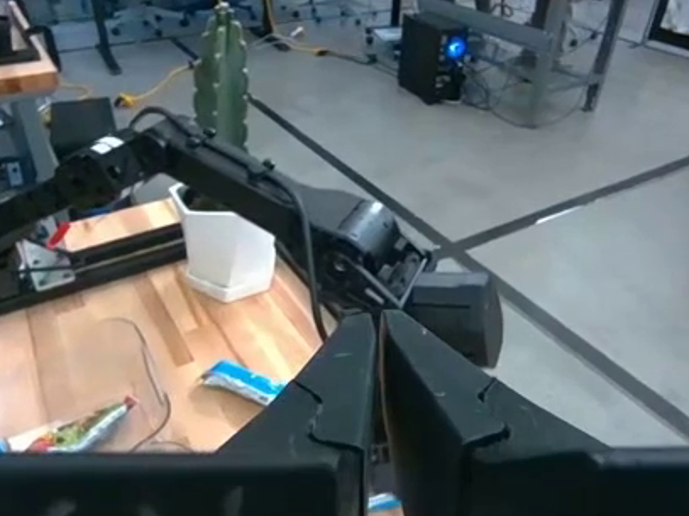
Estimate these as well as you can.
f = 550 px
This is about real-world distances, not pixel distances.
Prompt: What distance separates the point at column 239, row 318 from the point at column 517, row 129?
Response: 9.9 feet

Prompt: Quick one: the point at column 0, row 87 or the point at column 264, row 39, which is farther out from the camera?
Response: the point at column 264, row 39

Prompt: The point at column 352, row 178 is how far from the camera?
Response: 9.2 feet

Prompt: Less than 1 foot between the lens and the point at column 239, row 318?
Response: no

